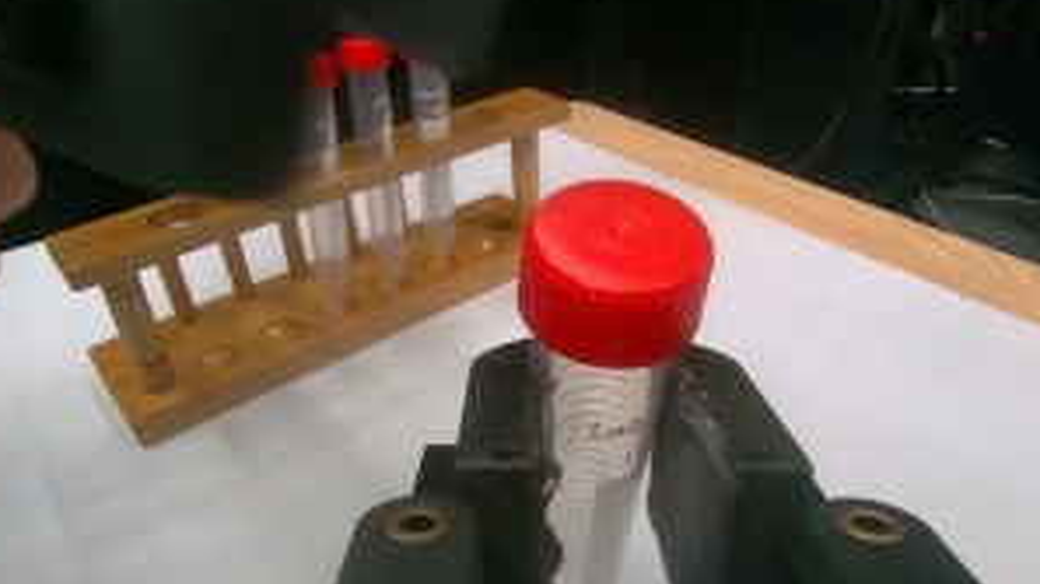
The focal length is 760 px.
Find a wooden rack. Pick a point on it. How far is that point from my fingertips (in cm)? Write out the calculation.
Where the fingertips would meet: pixel (584, 410), depth ≈ 11.2 cm
Wooden rack: pixel (194, 361), depth ≈ 33.8 cm
Forward = object depth - fingertip depth = 33.8 - 11.2 = 22.6 cm
Right of the fingertips ≈ -15.5 cm
Down from the fingertips ≈ -0.8 cm
Total distance = √(forward² + right² + down²) = √(22.6² + (-15.5)² + (-0.8)²) = 27.4 cm
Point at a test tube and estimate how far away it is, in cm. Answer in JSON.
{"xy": [614, 257], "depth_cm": 6.8}
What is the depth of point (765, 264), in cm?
41.5
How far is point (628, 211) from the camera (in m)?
0.072
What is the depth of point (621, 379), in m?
0.076
